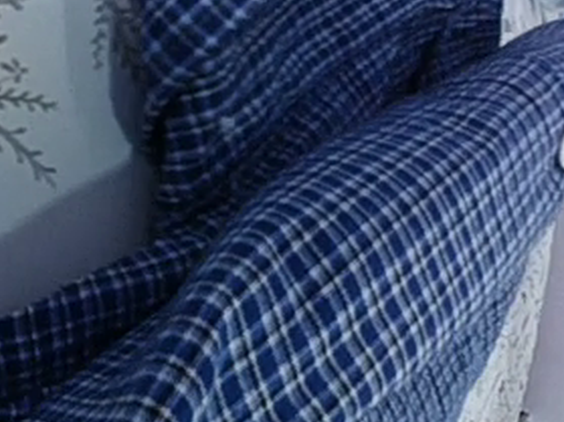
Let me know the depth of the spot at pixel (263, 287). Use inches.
It's about 4.9 in away.
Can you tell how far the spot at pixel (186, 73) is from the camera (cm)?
Approximately 15.3 cm.
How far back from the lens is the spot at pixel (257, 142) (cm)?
It's about 18.0 cm away.
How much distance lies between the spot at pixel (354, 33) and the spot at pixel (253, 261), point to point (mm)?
Somewhere around 106 mm.
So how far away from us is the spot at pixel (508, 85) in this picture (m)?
Somewhere near 0.192 m.
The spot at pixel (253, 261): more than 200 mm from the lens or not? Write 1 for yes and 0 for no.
0
